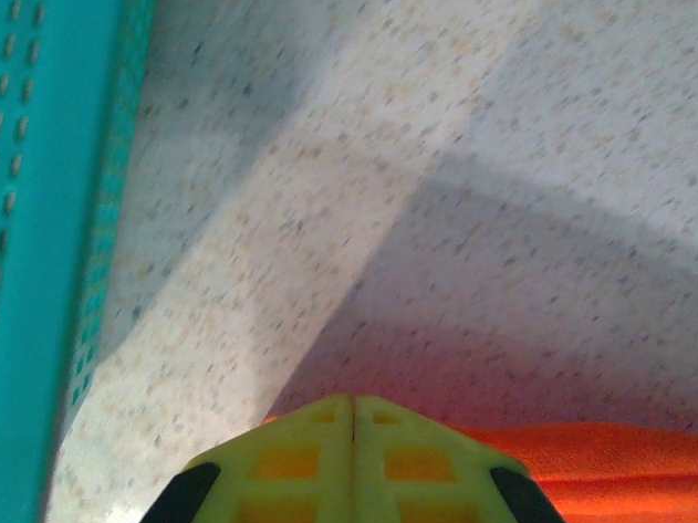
Quick one: depth of pixel column 678, row 327? I need it in m.
0.208 m
how far pixel column 106, row 82 from pixel column 678, row 327
I need it in m.
0.252 m
Estimate depth: pixel column 450, row 82. I need it in m.
0.191 m
